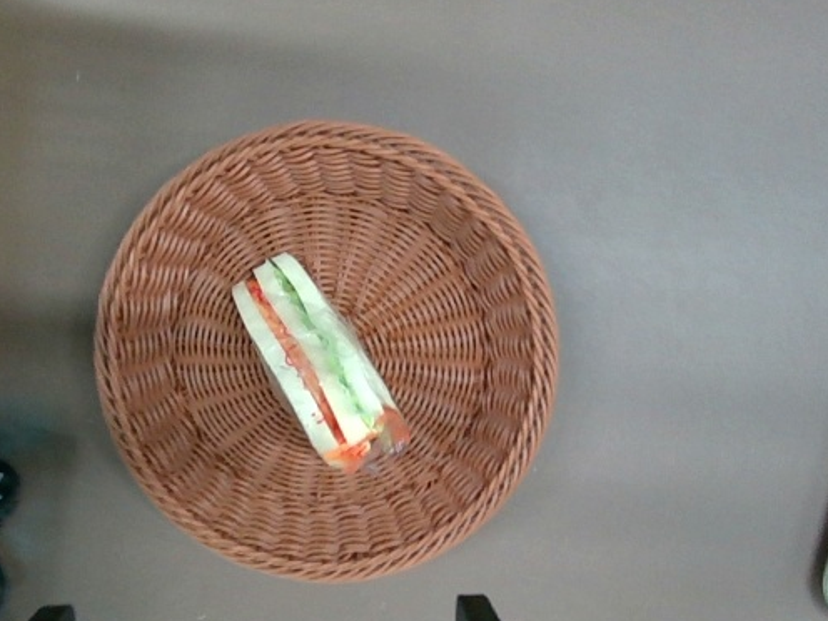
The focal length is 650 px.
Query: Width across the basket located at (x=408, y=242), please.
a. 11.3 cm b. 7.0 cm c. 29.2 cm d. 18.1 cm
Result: c.
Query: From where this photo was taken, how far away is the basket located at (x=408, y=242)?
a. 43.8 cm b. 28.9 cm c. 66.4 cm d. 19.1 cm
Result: a.
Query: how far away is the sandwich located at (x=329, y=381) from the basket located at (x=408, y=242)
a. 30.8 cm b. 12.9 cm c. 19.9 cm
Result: b.
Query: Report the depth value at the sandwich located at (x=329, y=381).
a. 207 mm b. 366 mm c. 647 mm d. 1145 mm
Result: b.
